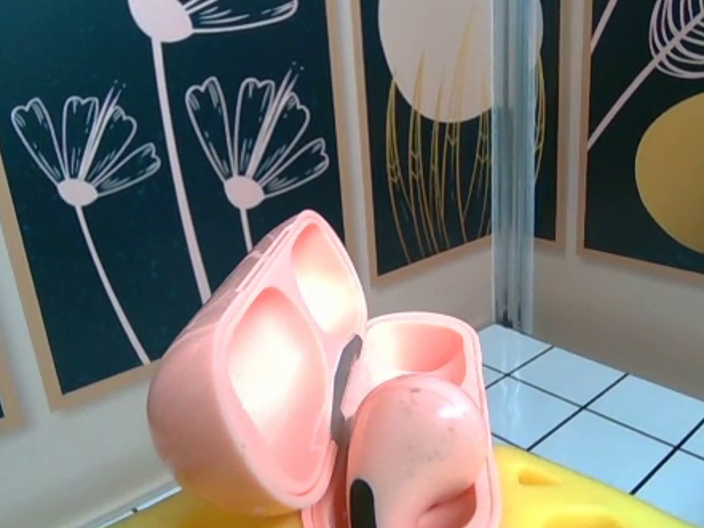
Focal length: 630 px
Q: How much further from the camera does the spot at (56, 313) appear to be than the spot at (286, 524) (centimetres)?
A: 45.8 centimeters.
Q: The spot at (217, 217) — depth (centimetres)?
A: 59.7 centimeters.
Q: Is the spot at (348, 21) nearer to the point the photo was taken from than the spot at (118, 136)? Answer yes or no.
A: No.
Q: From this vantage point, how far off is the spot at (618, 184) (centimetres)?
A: 73.5 centimeters.
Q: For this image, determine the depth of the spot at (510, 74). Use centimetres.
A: 78.6 centimeters.
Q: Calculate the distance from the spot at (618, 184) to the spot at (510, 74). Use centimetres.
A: 19.5 centimeters.
